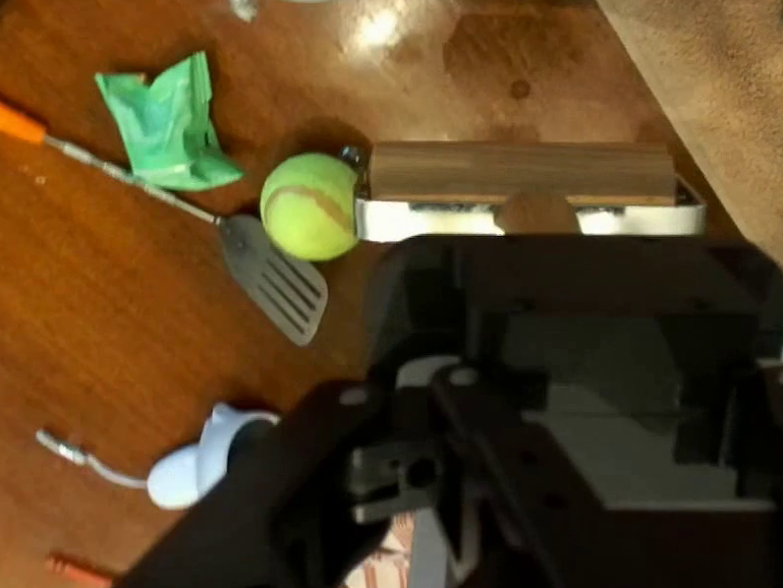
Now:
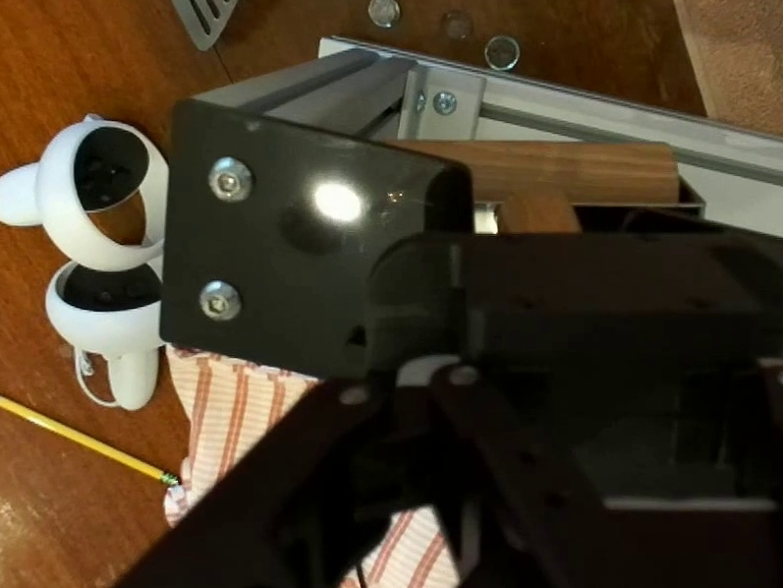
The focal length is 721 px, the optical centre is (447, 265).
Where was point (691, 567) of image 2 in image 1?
on the gripper
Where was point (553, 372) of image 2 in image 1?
moved
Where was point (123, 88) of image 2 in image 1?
[234, 376]
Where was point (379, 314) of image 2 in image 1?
moved
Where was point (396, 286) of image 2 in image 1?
moved
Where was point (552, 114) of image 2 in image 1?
hidden
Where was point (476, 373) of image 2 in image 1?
on the gripper
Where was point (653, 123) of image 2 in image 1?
hidden
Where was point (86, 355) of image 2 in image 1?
hidden
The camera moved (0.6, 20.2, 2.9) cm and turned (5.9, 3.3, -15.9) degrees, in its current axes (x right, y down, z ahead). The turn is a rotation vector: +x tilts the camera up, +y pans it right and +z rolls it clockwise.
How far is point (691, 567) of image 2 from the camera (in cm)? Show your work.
Match in image 1: it moves with the camera, so can't triangulate
Estimated depth ≈ 8.5 cm
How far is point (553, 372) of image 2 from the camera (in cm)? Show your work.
Match in image 1: it moved, so can't triangulate
Estimated depth ≈ 13.2 cm
